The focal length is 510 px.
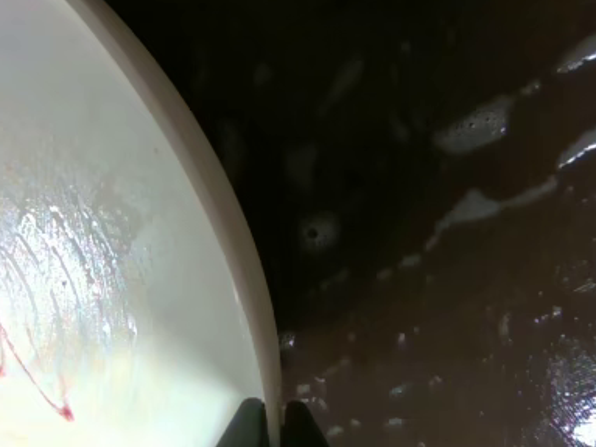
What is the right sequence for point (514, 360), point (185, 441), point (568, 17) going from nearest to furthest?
point (568, 17)
point (514, 360)
point (185, 441)

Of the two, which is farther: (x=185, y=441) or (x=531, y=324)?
(x=185, y=441)

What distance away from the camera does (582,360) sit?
0.289 feet

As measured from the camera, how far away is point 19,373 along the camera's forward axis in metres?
0.132

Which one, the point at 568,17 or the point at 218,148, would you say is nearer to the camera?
the point at 568,17

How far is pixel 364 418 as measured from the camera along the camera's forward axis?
4.18 inches

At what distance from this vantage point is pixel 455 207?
3.36 inches

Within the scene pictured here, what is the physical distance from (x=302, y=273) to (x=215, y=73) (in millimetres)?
40

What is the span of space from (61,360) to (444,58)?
0.111 m

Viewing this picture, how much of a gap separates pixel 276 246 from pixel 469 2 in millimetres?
52

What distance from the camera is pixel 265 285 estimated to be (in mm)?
101

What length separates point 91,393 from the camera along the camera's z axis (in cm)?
12.4

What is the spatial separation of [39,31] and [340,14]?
0.055 meters

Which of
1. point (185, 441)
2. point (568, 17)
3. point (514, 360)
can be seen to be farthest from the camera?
point (185, 441)

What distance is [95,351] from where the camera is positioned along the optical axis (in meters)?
0.118

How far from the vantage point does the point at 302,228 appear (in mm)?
95

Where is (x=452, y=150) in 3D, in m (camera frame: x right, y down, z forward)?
(0.024, -0.012, 0.082)

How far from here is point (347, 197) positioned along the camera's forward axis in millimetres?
90

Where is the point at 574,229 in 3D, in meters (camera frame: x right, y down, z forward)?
(0.043, 0.001, 0.081)

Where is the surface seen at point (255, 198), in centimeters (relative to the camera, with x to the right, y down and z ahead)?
(-0.8, -0.5, 9.6)

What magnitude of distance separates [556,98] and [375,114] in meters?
0.026
